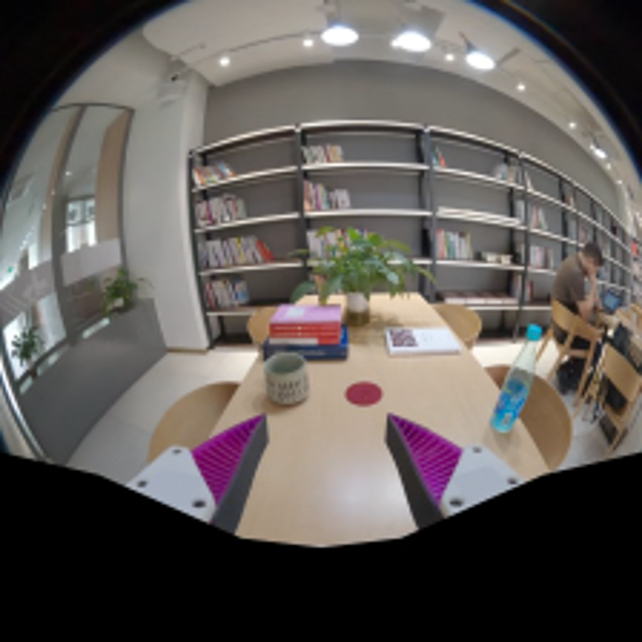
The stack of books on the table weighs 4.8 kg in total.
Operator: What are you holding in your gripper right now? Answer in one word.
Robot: Nothing
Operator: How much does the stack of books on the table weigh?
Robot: The stack of books weighs 4.8 kg.
Operator: Is the point near (331, 431) in excess of 0.9 m from the lens?
Robot: No
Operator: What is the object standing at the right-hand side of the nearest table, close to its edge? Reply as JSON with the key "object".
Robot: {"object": "bottle"}
Operator: What depth would a depth sensor at the camera report for the small red coaster near (362, 394) (m)?
Robot: 0.571
Operator: Which sits in front relative to the camera, the open book near (422, 339) or the grey cup near (285, 379)?
Robot: grey cup
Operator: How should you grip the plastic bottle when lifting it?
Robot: Gently, keeping it upright
